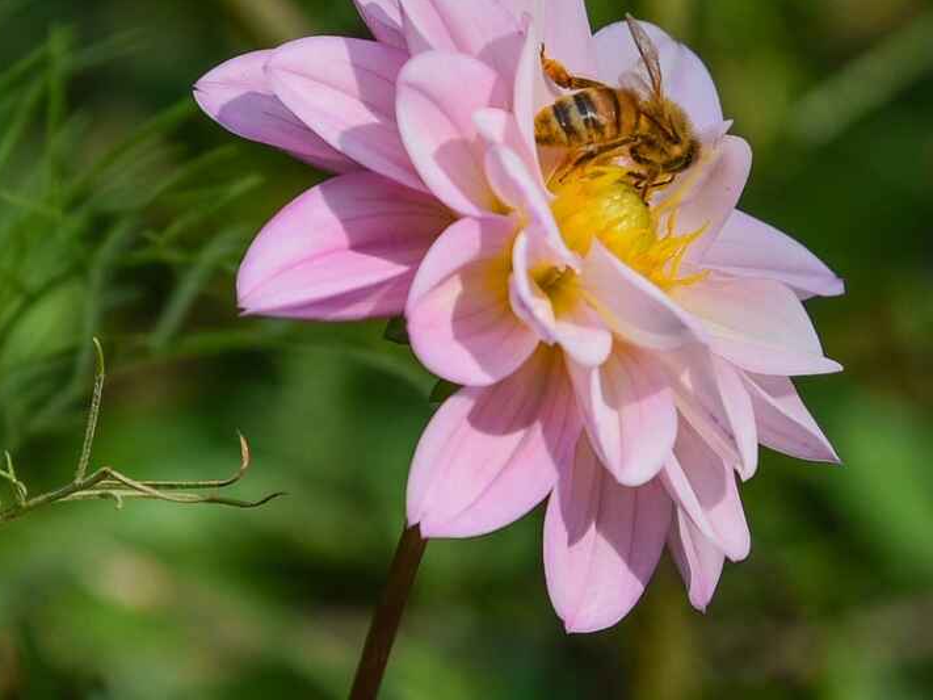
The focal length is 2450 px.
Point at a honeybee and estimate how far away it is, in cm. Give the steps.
Position in the image: (618, 122)
Opposite edges: (545, 107), (698, 147)
Span in pixels = √((698 - 545)² + (147 - 107)²) = 158 px
Physical span ≈ 1.3 cm
Distance from the camera = focal length × physical span / span in pixels = 2450 × 1.3 / 158 = 20.2 cm
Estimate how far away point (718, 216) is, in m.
0.20
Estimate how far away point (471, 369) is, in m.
0.17
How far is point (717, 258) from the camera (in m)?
0.20
